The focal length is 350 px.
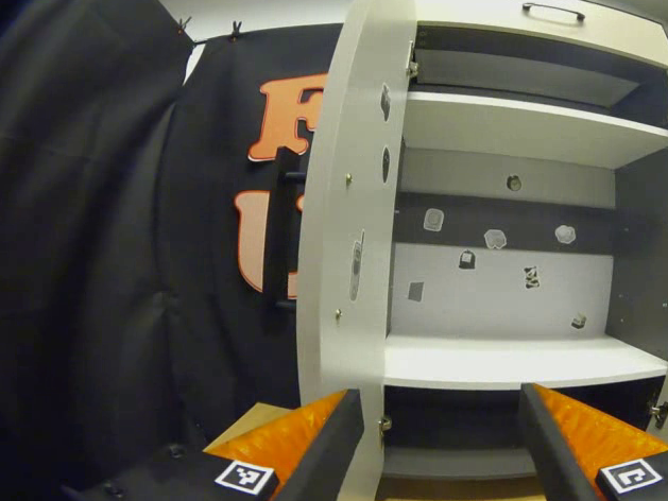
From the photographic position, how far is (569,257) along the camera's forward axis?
0.581m

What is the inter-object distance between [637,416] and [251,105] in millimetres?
1427

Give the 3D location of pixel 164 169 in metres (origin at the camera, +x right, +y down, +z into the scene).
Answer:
(-0.670, -0.325, 1.150)

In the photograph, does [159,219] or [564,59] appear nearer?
[564,59]

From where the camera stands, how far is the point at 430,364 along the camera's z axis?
46.3cm

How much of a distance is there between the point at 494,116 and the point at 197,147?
1.033 meters

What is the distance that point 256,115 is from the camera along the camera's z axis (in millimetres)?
1068

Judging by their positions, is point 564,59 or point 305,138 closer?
point 564,59

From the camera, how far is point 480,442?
0.513 m

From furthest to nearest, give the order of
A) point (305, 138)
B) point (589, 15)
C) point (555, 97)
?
point (305, 138) → point (555, 97) → point (589, 15)

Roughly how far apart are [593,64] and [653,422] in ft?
2.504

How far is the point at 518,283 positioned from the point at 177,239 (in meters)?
1.072

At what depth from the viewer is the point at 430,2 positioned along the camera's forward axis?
1.487 feet

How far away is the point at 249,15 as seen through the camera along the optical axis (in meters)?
1.185

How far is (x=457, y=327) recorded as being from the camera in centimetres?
65.4

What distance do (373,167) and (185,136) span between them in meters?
1.119

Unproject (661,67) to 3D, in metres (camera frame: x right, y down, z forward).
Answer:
(0.566, -0.403, 0.314)

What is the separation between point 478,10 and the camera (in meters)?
0.426

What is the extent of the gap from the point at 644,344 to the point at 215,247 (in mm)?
1190

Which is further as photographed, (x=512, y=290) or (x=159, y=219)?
(x=159, y=219)

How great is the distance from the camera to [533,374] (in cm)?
38.4

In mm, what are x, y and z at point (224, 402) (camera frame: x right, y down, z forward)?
(-449, 621, 1109)

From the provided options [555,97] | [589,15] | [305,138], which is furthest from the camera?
[305,138]
